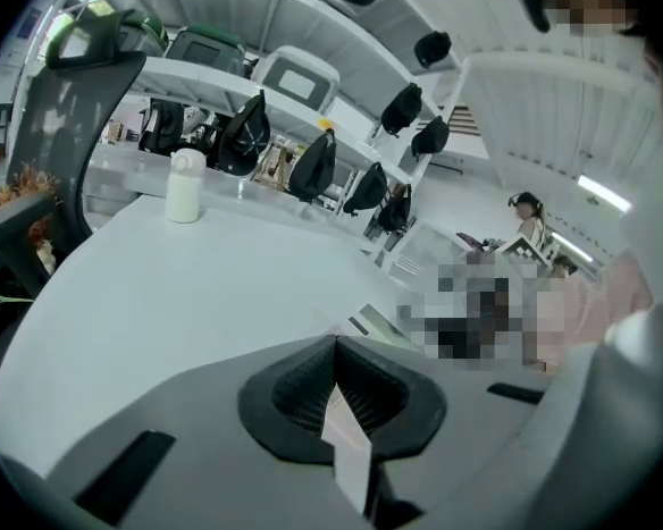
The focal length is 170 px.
Prompt: Is it the case that the bottle near 183,186 lies farther from the camera than point 437,237? Write 1 for yes and 0 for no.
Response: 0

Prompt: Which would the camera see as farther away: point 284,229 or point 235,321?
Response: Farther: point 284,229

Prompt: Of point 470,181 and point 256,270, which has the smaller depth?
Response: Point 256,270 is closer.

Prompt: Need the closer of point 234,126 and point 261,293 to the camera.
Response: Point 261,293 is the nearer one.

Prompt: Distance of point 470,181 relative to point 261,293? A rough figure will do.
Response: Just about 478 centimeters.

Prompt: Work out how far the bottle near 183,186 is from point 284,229. A rough figure will do.
Response: The distance is about 28 centimeters.

